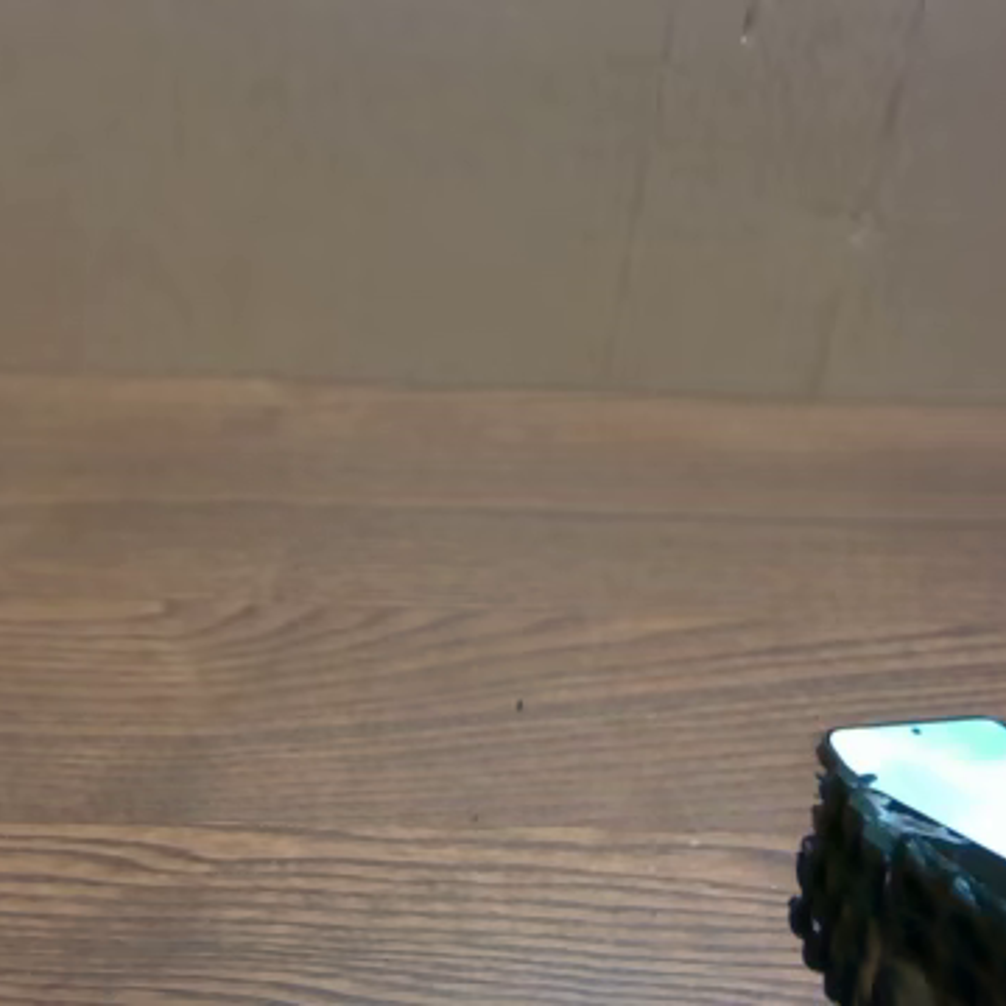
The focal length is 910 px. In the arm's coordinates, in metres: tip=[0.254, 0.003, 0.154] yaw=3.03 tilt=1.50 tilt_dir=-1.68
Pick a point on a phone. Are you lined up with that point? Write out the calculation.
Phone: at (957, 767)
Where the gripper would land if it went straight down: below the image
Error right in the image ≈ 0.213 m
Error up in the image ≈ 0.168 m
Image right, in the arm's axes = (cos(yaw), sin(yaw)) = (cos(3.03), sin(3.03)) = (-0.994, 0.111)
Image up, in the arm's axes = (-sin(yaw), cos(yaw)) = (-0.111, -0.994)
Move = error right * image right + error up * image up = 0.213 * (-0.994, 0.111) + 0.168 * (-0.111, -0.994) = (-0.230, -0.143) m
New position = tip + move = (0.254, 0.003) + (-0.230, -0.143) = (0.024, -0.140) m
Distance to move = sqrt((-0.230)^2 + (-0.143)^2) = 0.271 m
Lined up (within 0.02 m)? 0.271 >= 0.02, so no
